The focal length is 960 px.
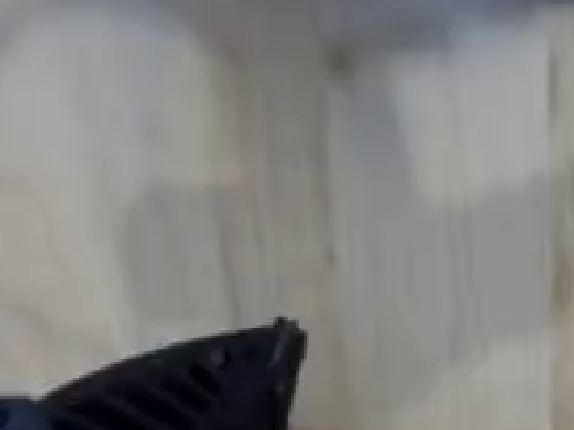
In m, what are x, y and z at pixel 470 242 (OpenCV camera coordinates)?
(0.076, 0.011, 0.396)

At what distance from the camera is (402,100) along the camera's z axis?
37.8 cm

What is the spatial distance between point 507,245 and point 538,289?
26 mm

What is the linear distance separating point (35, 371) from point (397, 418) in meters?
0.15

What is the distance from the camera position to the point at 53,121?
1.232 feet

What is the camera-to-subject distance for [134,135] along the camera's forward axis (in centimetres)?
37.8

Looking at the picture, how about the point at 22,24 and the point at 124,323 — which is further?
the point at 124,323

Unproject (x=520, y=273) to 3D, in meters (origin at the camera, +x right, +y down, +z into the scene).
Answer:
(0.099, 0.025, 0.401)

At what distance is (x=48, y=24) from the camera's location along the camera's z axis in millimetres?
367

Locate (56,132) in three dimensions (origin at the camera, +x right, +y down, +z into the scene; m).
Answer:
(-0.080, -0.029, 0.376)

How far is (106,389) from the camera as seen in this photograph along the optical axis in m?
0.17

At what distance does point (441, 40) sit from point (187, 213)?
0.387ft

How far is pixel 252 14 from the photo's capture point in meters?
0.37

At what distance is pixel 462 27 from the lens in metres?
0.37

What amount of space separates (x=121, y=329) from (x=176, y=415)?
0.24 m

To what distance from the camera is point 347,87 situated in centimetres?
37.6

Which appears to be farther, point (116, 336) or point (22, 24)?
point (116, 336)

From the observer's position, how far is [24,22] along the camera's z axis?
0.37m

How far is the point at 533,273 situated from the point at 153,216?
0.16 metres
